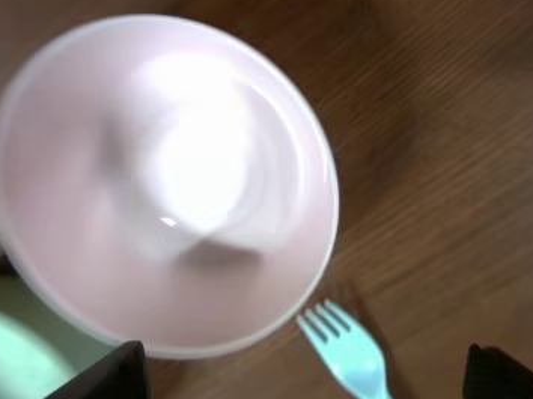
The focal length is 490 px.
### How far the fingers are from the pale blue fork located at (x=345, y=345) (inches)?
5.5

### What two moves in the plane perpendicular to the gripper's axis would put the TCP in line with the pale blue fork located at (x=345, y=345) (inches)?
0.5 right; 3.6 down

